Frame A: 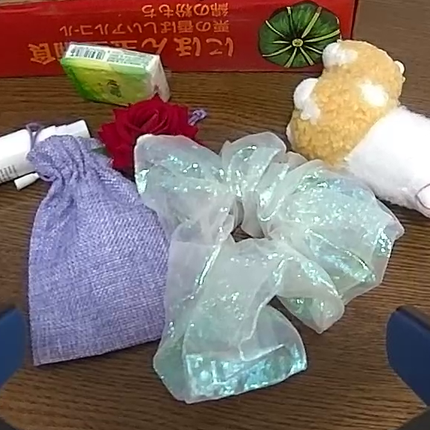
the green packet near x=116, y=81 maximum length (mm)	72
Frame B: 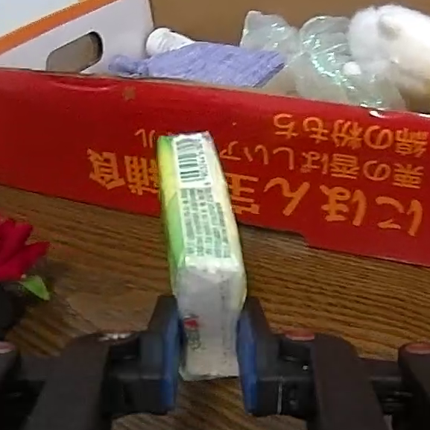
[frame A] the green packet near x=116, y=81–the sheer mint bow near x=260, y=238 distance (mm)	156
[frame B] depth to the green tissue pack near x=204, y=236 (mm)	132
